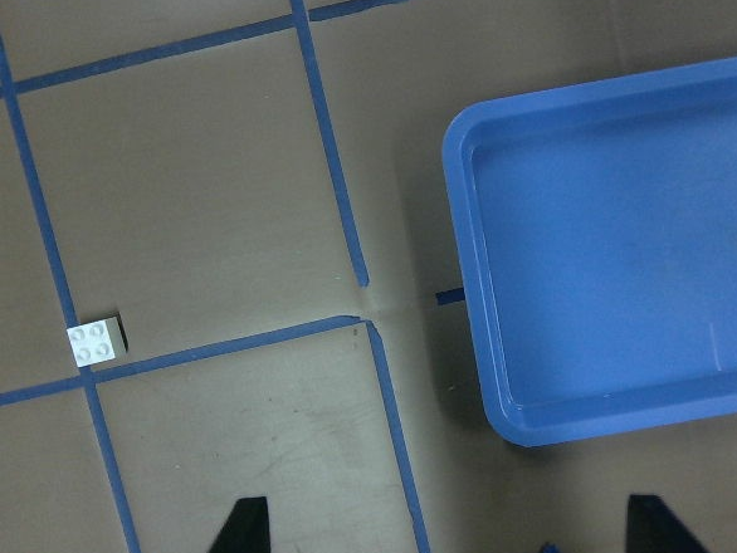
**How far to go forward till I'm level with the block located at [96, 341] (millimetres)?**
That'd be 322 millimetres.

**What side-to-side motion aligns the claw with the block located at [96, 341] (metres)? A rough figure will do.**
0.27 metres left, approximately.

